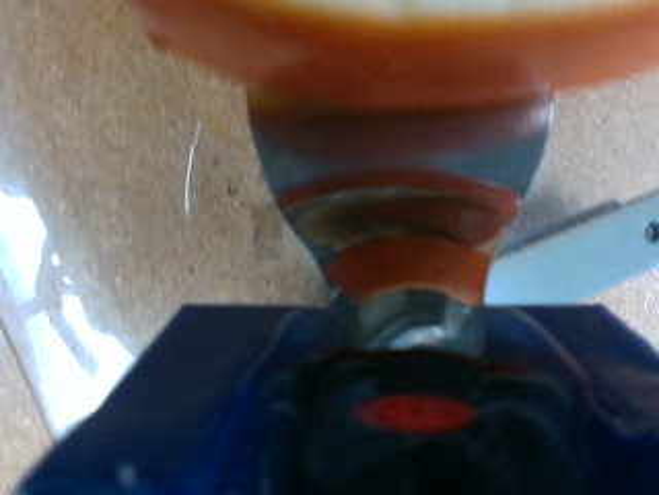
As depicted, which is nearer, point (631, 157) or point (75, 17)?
point (75, 17)

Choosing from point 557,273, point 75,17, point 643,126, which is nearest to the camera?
point 557,273

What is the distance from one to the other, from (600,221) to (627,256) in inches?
0.53

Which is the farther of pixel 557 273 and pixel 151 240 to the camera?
pixel 151 240

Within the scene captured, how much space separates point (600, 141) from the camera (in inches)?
10.19

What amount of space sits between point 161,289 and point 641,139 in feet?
0.662

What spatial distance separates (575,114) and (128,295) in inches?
7.46

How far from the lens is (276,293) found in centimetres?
24.4

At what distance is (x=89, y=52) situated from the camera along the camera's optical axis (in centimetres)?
23.0

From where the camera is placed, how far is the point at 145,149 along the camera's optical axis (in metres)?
0.234

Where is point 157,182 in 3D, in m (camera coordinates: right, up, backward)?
(-0.068, 0.024, -0.235)

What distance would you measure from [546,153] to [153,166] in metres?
0.155

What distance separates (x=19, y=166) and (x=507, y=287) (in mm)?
175

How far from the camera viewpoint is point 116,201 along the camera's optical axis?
0.767ft

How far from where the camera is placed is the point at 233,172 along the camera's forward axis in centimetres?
23.9

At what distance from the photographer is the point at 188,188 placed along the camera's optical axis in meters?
0.237

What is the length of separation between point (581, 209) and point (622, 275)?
6.8 centimetres

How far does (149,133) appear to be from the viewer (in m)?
0.234

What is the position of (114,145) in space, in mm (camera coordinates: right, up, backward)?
(-83, 37, -233)

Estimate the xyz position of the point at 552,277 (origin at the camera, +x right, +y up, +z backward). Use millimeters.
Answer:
(66, -10, -195)

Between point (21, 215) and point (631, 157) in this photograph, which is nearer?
point (21, 215)

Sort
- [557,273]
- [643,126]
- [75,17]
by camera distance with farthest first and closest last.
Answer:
1. [643,126]
2. [75,17]
3. [557,273]

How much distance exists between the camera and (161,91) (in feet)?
0.767
